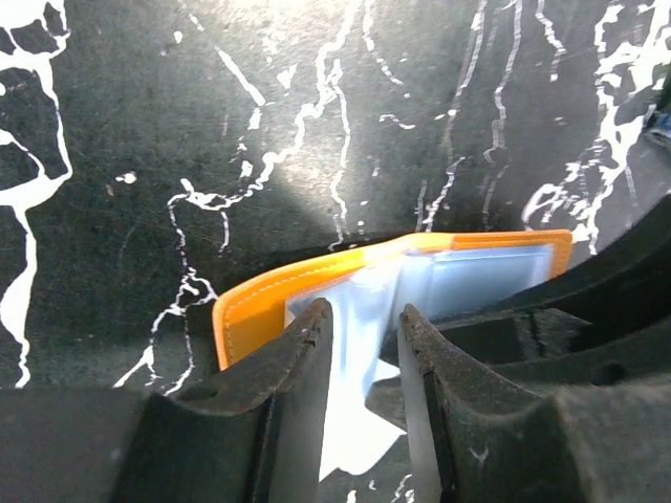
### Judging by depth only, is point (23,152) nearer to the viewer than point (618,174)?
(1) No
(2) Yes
(2) Yes

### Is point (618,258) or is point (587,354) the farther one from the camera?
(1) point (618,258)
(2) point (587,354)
(1) point (618,258)

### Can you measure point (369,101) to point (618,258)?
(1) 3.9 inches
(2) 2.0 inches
(1) 3.9 inches

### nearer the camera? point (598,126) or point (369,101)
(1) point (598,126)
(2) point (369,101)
(2) point (369,101)

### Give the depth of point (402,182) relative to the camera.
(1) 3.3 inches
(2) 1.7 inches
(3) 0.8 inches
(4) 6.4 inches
(4) 6.4 inches

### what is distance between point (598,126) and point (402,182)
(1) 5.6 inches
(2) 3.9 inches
(2) 3.9 inches

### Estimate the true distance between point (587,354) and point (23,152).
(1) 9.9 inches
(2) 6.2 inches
(2) 6.2 inches

